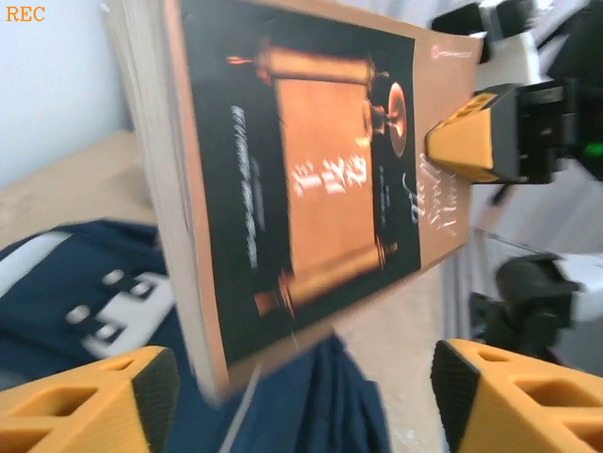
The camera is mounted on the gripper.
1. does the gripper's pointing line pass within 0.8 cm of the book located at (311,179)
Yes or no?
No.
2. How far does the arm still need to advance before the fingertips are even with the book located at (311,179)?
Around 8.3 cm.
